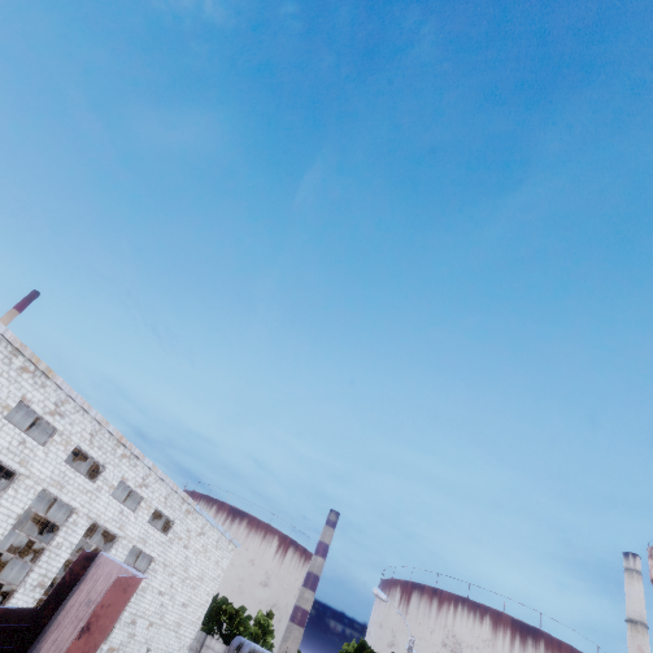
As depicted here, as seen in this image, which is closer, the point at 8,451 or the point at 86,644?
the point at 86,644

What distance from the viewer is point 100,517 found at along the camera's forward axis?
2489cm

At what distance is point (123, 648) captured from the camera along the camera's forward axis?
28.1 meters

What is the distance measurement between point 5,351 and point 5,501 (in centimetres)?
747

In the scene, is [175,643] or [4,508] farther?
[175,643]

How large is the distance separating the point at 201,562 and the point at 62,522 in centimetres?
1536

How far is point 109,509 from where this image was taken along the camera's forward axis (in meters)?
25.4

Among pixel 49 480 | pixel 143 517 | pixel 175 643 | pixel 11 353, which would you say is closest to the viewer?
pixel 11 353

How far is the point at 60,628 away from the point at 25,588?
65.5ft

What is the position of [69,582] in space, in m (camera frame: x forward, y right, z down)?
(7.95, -5.02, 4.92)

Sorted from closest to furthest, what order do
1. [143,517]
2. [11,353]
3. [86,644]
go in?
[86,644] < [11,353] < [143,517]

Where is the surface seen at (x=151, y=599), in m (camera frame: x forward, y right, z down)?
(29.89, -12.70, 19.37)

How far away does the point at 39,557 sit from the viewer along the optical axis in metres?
21.8

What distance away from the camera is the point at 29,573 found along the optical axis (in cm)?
2137

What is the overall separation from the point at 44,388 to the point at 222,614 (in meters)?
46.7

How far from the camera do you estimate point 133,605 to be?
28338mm

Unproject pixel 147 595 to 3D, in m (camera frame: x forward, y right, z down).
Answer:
(29.48, -12.81, 18.85)

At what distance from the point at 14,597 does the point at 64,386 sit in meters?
10.8

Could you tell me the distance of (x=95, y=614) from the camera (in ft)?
18.8

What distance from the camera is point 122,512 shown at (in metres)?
26.4

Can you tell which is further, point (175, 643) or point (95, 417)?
point (175, 643)

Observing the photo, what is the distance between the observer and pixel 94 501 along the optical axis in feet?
79.8

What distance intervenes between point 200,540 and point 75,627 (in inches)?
1228
